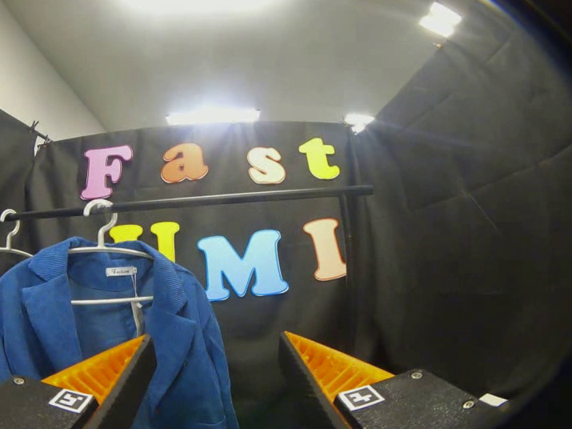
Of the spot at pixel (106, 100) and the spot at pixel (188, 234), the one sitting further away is the spot at pixel (106, 100).
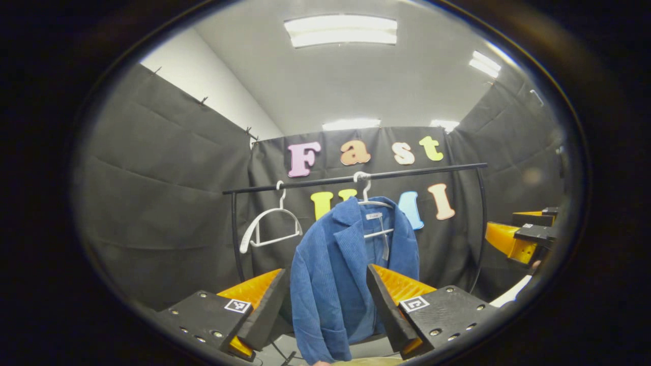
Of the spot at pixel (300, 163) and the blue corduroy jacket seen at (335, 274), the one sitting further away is the spot at pixel (300, 163).
